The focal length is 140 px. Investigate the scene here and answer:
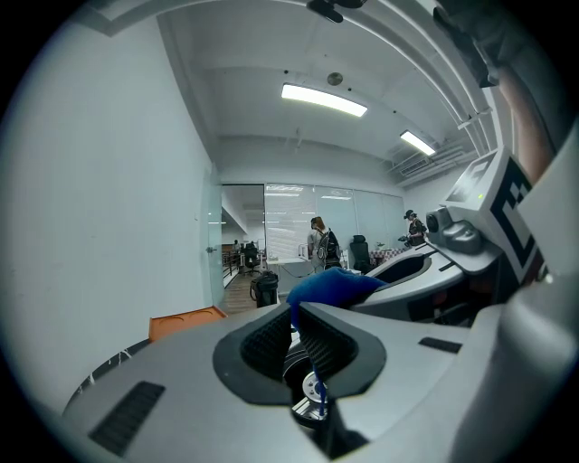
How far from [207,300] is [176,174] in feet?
5.709

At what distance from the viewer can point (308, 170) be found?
114.66 inches

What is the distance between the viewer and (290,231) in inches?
111.99

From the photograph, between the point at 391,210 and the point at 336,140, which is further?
the point at 391,210

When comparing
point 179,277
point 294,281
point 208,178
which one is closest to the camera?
point 179,277

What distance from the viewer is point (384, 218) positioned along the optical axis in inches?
130.37

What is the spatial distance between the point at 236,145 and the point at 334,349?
339.9cm

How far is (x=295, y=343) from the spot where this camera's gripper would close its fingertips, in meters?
0.235

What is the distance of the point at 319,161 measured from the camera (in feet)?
9.668

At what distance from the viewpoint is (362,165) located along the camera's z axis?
10.444 ft

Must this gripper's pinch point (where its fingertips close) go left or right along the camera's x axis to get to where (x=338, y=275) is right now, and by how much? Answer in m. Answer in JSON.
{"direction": "right", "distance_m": 0.033}

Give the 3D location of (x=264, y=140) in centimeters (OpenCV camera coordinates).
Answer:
(-61.0, -206.6, 265.0)

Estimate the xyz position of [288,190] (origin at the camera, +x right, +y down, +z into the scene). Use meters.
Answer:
(-0.088, -0.950, 2.904)

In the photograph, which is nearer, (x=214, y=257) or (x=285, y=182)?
(x=214, y=257)

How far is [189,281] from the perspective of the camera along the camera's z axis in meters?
1.336

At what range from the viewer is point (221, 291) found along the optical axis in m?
2.286

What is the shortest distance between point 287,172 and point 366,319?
3.089m

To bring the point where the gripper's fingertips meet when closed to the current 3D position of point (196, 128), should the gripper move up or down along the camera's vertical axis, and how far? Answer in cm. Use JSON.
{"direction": "up", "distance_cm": 150.1}

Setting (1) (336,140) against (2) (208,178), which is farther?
(1) (336,140)

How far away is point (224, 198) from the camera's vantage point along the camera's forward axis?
2.890m

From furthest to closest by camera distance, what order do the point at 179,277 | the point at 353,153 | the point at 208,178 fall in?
the point at 353,153 > the point at 208,178 > the point at 179,277

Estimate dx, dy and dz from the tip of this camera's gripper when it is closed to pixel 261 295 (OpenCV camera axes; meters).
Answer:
(-0.108, 0.150, 0.313)

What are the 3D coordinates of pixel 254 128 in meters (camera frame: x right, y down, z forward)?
(-0.756, -2.119, 2.304)

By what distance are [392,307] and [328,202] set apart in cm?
317.0

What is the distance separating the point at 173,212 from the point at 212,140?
178.1 centimetres

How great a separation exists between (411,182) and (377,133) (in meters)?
2.092

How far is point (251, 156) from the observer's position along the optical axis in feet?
8.615
